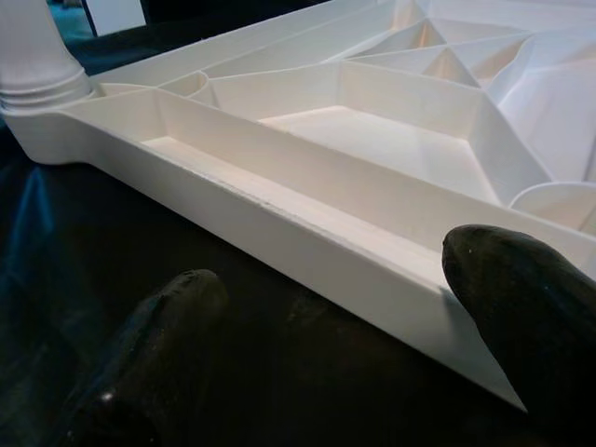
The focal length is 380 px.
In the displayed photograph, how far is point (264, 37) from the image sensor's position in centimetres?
28.4

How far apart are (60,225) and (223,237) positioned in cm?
9.3

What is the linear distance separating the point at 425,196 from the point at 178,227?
11.3 centimetres

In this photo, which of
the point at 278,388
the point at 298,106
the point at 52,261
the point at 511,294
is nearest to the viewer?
the point at 511,294

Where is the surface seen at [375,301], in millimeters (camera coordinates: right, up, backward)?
(23, -25, -115)

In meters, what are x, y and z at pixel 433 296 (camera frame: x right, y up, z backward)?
(0.036, -0.021, -0.102)

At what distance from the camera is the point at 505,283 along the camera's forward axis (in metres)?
0.07

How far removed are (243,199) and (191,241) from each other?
5.3 cm

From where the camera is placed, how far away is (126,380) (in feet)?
0.20

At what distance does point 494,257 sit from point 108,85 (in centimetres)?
22.2

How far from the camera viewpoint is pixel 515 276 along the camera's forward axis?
72mm

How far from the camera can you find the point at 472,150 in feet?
0.68

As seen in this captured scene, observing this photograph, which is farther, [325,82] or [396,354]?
[325,82]

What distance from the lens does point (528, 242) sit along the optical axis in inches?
3.08

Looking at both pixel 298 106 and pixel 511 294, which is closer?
pixel 511 294

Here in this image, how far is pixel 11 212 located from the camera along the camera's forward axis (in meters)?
0.20

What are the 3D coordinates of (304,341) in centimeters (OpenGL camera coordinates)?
(0.2, -4.3, -13.2)

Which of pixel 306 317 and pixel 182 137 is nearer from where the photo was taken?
pixel 306 317

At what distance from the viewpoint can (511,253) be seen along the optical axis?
0.248ft

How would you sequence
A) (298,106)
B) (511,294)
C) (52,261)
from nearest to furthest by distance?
1. (511,294)
2. (52,261)
3. (298,106)

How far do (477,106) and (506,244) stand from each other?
0.16 meters

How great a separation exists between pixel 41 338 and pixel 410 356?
13.0 cm

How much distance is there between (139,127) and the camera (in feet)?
0.72
